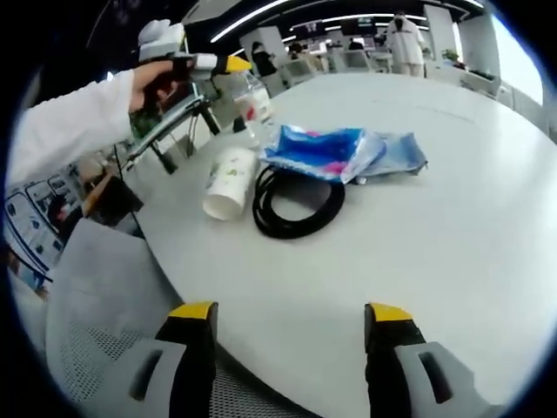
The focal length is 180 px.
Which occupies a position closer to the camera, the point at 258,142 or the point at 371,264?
the point at 371,264

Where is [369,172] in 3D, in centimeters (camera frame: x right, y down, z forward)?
(9.6, -5.2, 19.6)

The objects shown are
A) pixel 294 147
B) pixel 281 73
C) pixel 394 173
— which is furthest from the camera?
pixel 281 73

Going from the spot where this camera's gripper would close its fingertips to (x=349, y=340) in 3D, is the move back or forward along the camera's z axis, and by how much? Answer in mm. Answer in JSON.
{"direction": "back", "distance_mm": 18}

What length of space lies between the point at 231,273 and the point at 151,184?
1.724 metres

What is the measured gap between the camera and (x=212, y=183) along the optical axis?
202 mm

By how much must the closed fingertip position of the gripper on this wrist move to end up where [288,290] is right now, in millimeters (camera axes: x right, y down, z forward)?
(-10, 8, 25)

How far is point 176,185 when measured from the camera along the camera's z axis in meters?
0.392

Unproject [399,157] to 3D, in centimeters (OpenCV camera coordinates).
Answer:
(14.6, -7.9, 19.8)

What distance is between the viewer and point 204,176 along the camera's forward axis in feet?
1.161

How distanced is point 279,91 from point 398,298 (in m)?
3.728

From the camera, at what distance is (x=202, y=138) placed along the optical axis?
5.228ft

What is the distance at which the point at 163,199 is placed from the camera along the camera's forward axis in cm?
37.0

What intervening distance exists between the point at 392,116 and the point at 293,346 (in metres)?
0.423

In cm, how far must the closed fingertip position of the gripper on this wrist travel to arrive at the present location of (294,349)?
4.9

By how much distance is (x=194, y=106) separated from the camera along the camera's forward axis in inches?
15.85

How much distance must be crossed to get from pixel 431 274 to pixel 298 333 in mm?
121

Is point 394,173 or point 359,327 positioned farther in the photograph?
point 394,173

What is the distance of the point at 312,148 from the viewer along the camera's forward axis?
0.684ft

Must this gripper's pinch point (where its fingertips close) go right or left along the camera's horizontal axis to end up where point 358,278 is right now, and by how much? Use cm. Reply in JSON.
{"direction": "right", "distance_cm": 4.8}

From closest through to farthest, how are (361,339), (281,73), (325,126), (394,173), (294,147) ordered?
(361,339), (394,173), (294,147), (325,126), (281,73)

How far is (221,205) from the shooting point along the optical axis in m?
0.211

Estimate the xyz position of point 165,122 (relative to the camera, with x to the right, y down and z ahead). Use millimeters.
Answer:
(-326, -256, 366)

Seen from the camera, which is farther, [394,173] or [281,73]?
[281,73]

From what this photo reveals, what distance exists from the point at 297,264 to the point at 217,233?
0.394ft

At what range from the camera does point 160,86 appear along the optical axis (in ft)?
0.613

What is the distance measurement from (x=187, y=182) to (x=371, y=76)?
906mm
